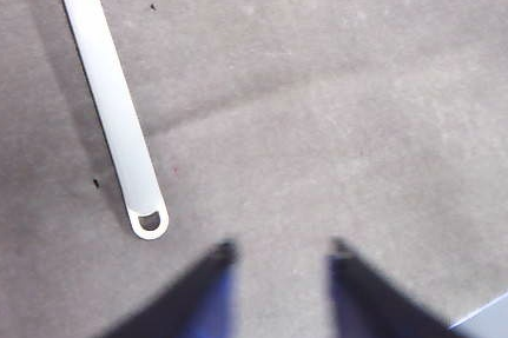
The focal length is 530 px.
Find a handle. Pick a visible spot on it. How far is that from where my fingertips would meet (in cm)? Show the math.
Where the fingertips would meet: pixel (280, 256), depth ≈ 13.3 cm
Handle: pixel (145, 205), depth ≈ 28.2 cm
Forward = object depth - fingertip depth = 28.2 - 13.3 = 14.9 cm
Right of the fingertips ≈ -7.1 cm
Down from the fingertips ≈ 0.3 cm
Straight-line distance = sqrt(forward^2 + right^2 + down^2) = sqrt(14.9^2 + (-7.1)^2 + 0.3^2) = 16.5 cm
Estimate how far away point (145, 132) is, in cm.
30.6
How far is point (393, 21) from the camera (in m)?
0.41
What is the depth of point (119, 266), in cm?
27.4
